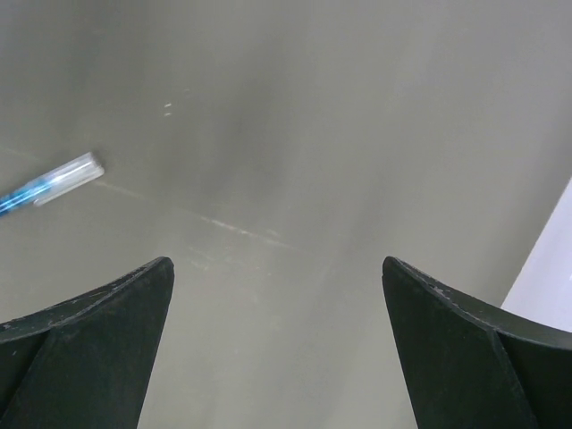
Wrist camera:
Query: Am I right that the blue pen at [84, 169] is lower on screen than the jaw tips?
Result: No
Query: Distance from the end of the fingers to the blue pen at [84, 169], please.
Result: Approximately 13.9 cm
